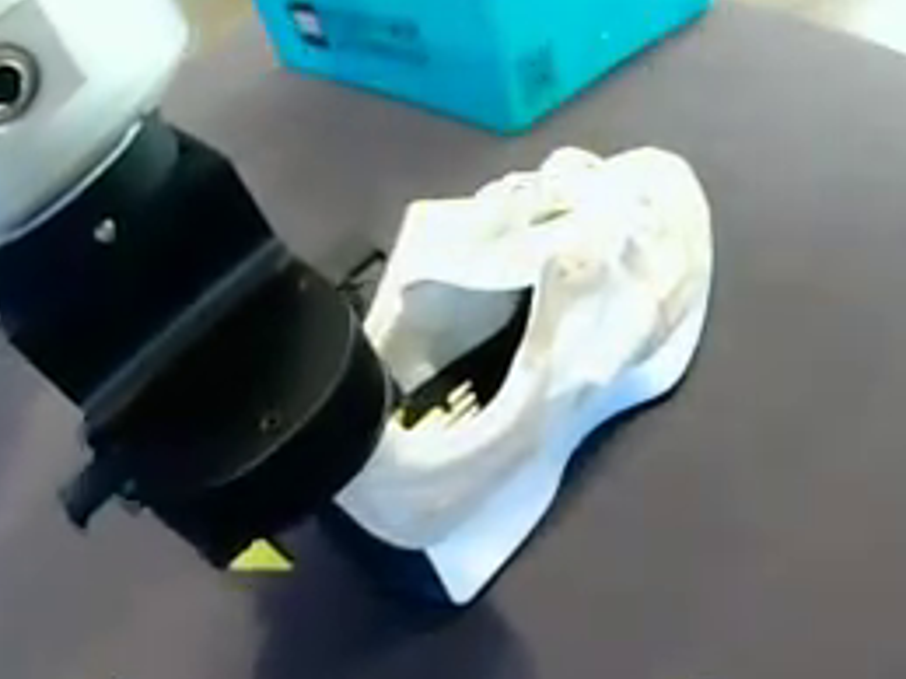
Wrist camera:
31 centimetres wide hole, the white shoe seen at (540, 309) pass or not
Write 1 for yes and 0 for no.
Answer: 1
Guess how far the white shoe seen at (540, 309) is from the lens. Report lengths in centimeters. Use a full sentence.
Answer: The picture puts the white shoe seen at (540, 309) at a depth of 28.6 centimetres.
